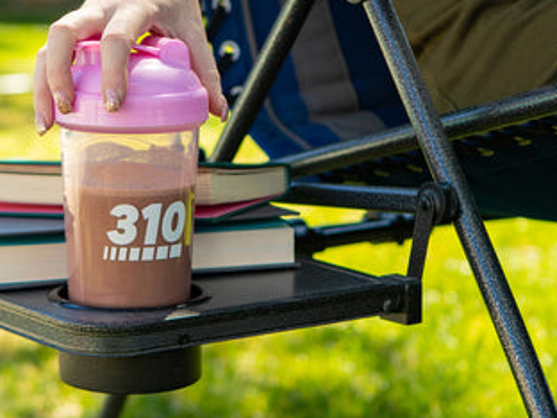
measured depth of the pink flip cap located at x=145, y=90: 1.03 m
point-to-point distance the cup holder located at x=65, y=300–the pink flip cap located at x=145, y=90: 0.16 m
real distance the stack of books located at x=34, y=222 to point x=327, y=159: 0.28 m
